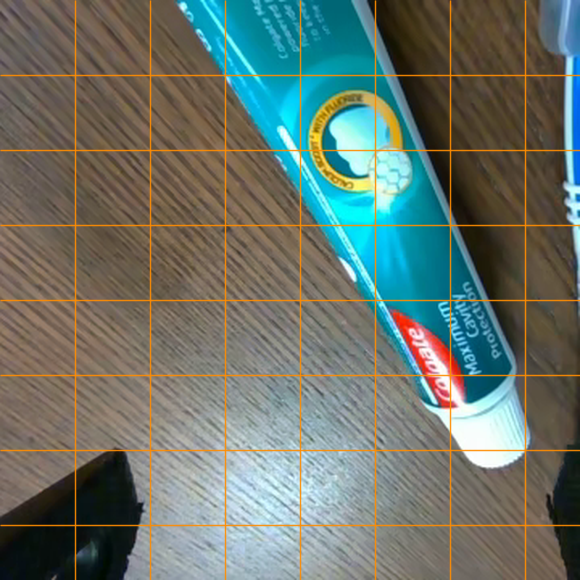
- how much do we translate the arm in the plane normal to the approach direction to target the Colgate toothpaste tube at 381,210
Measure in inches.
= 0.2 right, 1.8 up
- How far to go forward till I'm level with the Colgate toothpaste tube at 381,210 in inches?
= 0.5
